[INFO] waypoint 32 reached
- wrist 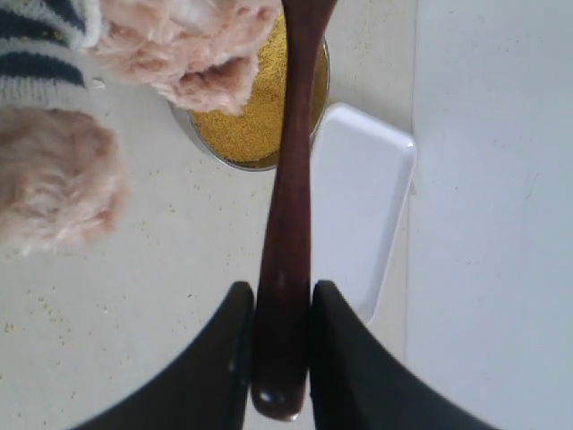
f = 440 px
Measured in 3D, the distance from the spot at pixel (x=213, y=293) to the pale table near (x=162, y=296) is 0.05 m.
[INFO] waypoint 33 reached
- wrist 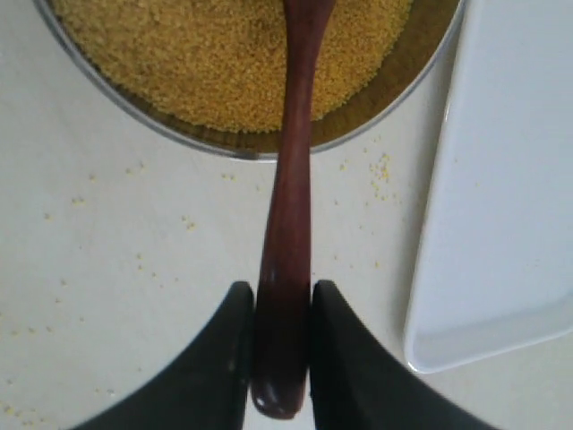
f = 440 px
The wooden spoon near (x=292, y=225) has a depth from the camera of 0.11 m.
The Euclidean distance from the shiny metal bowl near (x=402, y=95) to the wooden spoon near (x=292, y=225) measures 0.08 m.
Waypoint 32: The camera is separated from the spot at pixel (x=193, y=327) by 0.41 m.
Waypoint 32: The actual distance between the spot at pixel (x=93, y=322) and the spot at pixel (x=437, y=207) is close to 0.44 m.
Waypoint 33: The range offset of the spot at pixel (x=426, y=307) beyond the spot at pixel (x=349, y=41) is 0.13 m.
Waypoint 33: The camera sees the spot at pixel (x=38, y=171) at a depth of 0.17 m.
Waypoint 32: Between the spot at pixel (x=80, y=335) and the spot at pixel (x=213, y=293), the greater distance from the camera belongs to the spot at pixel (x=213, y=293).
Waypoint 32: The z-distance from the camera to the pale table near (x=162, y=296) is 0.38 m.
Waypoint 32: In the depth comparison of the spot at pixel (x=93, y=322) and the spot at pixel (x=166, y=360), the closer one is the spot at pixel (x=93, y=322).
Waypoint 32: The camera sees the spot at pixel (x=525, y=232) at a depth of 0.51 m.
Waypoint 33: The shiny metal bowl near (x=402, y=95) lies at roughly 0.15 m from the camera.
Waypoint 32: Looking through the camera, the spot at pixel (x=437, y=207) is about 0.59 m away.
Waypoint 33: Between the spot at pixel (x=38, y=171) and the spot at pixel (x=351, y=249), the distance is 0.16 m.
